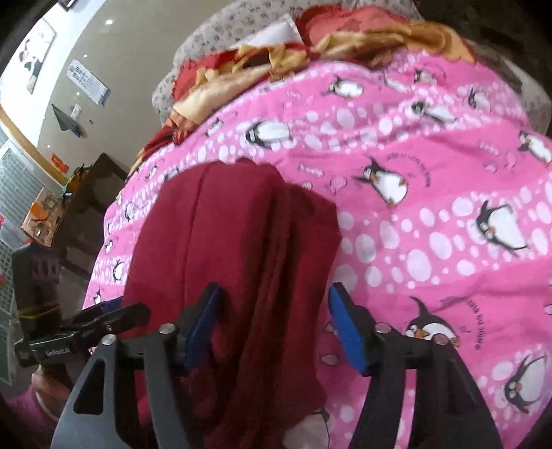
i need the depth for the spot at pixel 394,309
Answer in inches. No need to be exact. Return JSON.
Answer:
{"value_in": 5}
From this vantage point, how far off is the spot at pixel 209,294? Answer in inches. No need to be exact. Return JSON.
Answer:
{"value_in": 4}
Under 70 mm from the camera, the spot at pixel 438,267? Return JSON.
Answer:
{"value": false}
